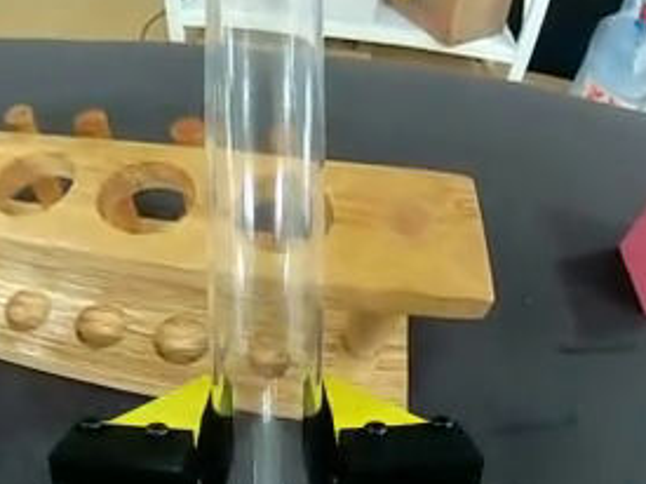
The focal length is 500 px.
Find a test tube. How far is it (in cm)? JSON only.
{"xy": [261, 121], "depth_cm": 8.9}
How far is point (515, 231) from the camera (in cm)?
21.1
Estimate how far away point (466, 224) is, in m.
0.10
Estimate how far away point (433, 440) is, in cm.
7.8
